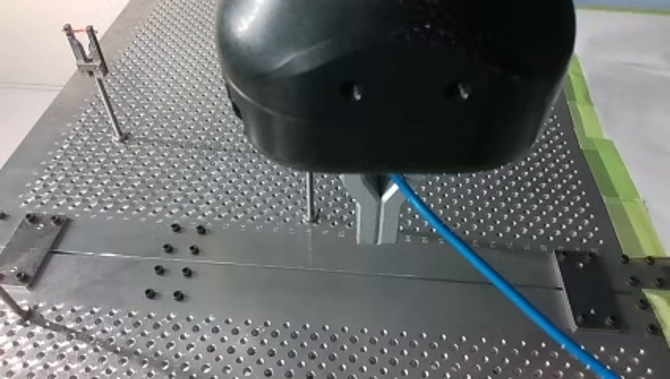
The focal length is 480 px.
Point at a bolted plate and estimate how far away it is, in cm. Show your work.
Position in the image: (40, 226)
Opposite edges: (8, 283), (46, 215)
Span in the image = √((46 - 8)² + (283 - 215)²) = 78 px
Physical span ≈ 9.1 cm
Distance = focal length × physical span / span in the image = 480 × 9.1 / 78 = 56.0 cm
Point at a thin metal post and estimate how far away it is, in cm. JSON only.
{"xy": [119, 135], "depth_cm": 67.2}
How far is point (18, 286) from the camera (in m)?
0.513
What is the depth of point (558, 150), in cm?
68.9
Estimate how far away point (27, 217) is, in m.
0.573
